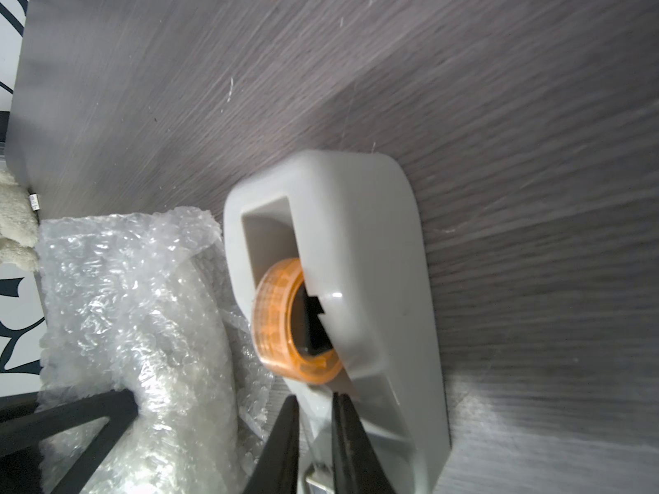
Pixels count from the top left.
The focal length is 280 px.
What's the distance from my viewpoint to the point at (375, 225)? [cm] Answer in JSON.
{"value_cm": 8.4}
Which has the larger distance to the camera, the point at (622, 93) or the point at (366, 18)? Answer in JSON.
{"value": "point at (366, 18)"}
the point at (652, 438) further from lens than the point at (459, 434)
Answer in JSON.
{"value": false}
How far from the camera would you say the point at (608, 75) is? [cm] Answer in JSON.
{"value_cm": 7.2}
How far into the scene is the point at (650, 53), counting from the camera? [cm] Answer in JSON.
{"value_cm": 6.8}
